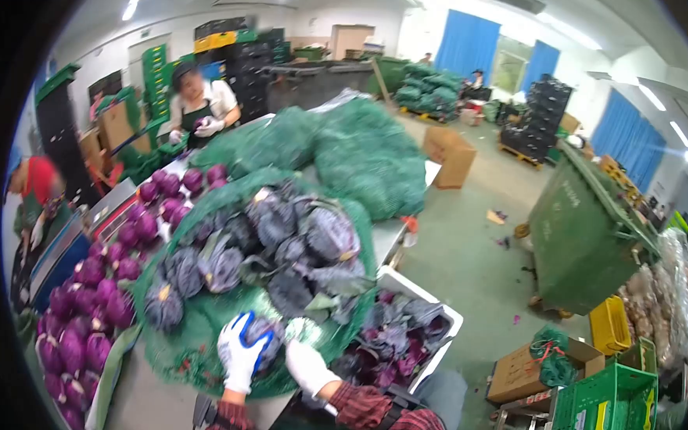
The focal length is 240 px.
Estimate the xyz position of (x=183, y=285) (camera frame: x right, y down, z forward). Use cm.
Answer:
(-44.2, 17.9, 52.4)

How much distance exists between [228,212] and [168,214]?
11.68 inches

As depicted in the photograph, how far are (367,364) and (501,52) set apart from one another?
8911 millimetres

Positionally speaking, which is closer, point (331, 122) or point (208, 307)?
point (208, 307)

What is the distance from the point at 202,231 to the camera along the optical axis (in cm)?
63.8

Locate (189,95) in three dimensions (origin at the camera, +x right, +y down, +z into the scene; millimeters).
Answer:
(-1059, -813, 1227)

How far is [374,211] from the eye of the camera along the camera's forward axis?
797 mm

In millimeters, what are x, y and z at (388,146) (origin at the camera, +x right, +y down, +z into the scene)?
(193, -309, 1039)

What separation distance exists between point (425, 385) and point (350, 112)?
1134 millimetres

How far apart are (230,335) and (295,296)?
218 mm

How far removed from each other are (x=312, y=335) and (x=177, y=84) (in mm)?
1793

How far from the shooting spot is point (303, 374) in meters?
0.366

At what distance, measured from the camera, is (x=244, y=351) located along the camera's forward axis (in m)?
0.377

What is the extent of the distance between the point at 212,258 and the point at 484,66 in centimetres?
780.2

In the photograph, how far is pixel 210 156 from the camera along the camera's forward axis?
1012 millimetres

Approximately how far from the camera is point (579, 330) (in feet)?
3.721

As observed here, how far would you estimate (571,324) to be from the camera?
45.90 inches

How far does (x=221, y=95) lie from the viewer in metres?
1.337

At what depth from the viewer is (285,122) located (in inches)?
42.37
